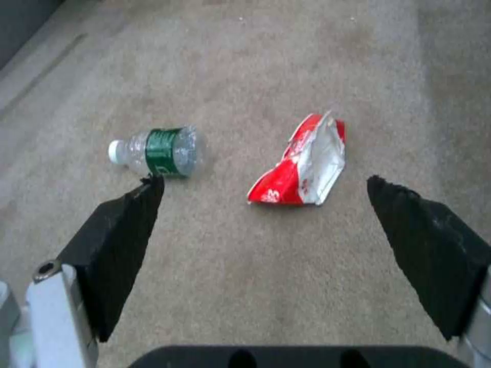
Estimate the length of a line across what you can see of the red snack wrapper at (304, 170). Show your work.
Actual size: about 13.5 cm
Edge pixels: (280, 203), (342, 121)
Size in pixels = sqrt((342 - 280)^2 + (203 - 121)^2) = 103 px
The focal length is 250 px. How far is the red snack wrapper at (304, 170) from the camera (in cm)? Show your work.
Depth = focal length * actual size / size in pixels = 250 * 13.5 / 103 = 32.8 cm
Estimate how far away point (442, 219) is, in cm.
8.5
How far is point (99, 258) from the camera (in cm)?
7.5
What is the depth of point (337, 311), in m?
0.275
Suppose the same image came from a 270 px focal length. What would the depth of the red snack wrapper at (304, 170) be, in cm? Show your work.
Depth = focal length * actual size / size in pixels = 270 * 13.5 / 103 = 35.4 cm
